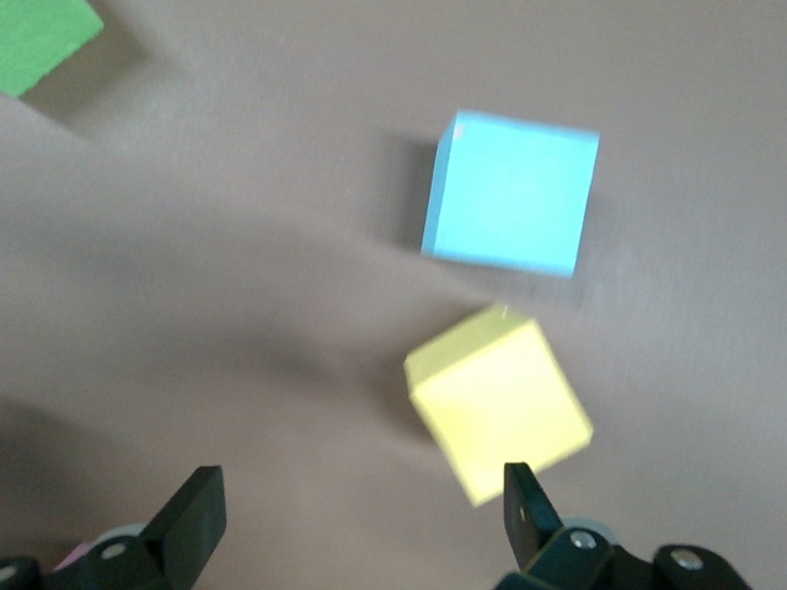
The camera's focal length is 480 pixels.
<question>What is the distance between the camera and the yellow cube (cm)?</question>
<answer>20.2</answer>
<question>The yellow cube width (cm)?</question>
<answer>6.1</answer>
